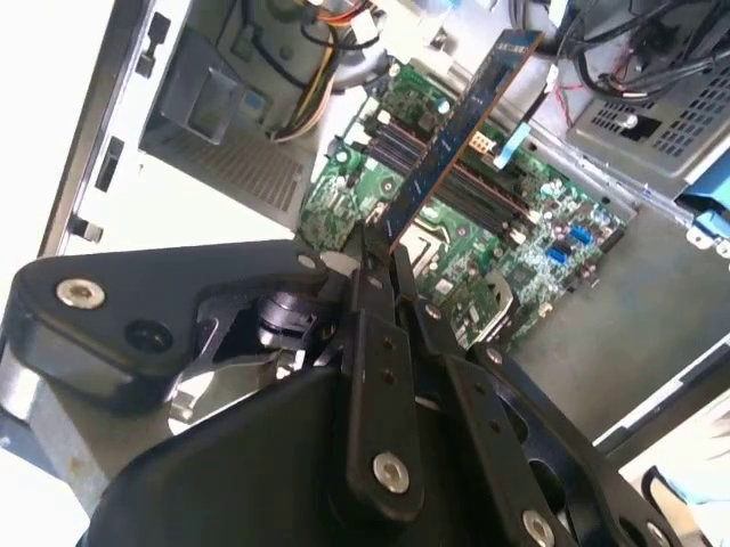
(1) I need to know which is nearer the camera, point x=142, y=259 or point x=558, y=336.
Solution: point x=142, y=259
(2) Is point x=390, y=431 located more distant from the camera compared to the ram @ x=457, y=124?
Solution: nope
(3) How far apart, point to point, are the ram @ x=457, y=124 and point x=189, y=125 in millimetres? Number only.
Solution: 123
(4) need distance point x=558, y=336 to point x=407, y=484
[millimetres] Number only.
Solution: 381
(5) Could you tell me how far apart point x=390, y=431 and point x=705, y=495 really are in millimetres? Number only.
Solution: 1196
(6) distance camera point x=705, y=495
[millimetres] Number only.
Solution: 930
